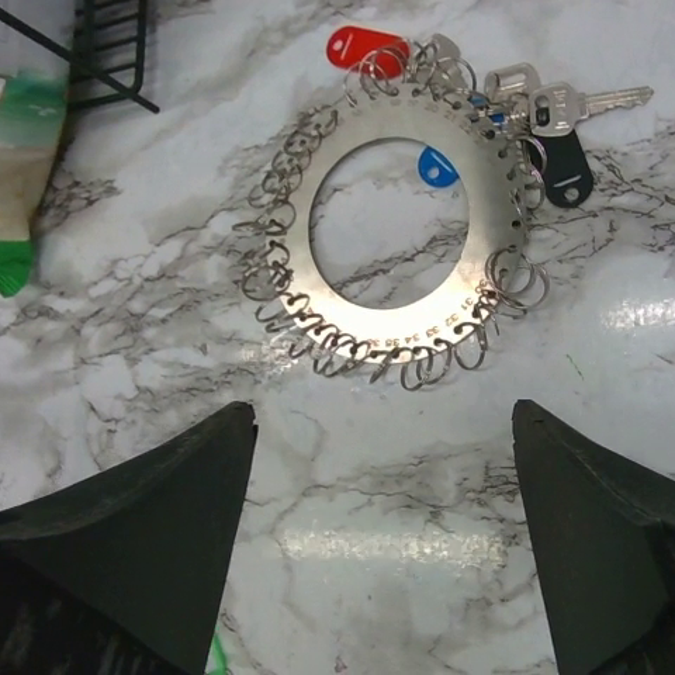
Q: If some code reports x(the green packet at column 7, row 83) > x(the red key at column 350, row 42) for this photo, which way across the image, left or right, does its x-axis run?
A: left
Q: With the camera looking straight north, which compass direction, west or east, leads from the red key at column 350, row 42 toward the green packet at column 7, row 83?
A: west
